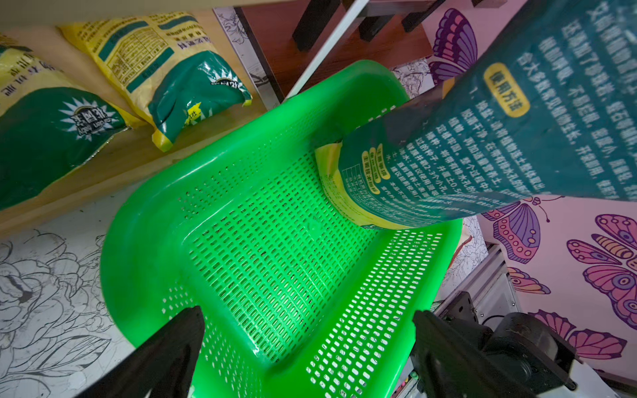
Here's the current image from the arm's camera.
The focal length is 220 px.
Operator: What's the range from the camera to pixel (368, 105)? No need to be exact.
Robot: 31 centimeters
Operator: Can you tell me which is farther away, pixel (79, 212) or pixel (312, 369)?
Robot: pixel (312, 369)
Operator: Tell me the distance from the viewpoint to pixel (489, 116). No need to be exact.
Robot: 13 centimeters
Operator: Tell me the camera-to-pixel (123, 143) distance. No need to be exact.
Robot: 19 centimeters
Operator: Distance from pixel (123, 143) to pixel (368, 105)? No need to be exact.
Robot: 28 centimeters
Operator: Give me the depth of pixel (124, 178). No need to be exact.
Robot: 19 centimeters
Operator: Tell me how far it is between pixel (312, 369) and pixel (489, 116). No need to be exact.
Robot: 28 centimeters
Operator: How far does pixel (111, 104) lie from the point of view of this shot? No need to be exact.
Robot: 19 centimeters
